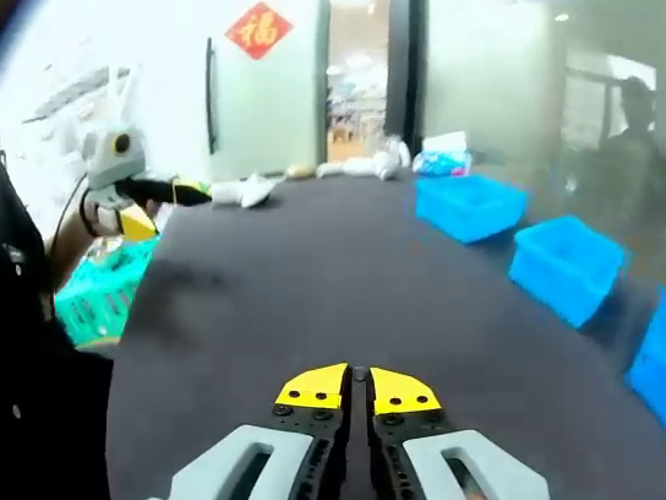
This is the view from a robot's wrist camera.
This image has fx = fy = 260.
| real distance the dark table at x=325, y=298 to pixel x=230, y=178 (inches) | 63.4 |
| measured depth of the dark table at x=325, y=298 (inches) | 9.3 |
| estimated depth of pixel x=252, y=420 (inches) | 5.2 |
| closer one (pixel x=208, y=375, pixel x=432, y=284) | pixel x=208, y=375 |
| pixel x=269, y=164 rearward offset from pixel x=235, y=444 (inches) | 61.7 |
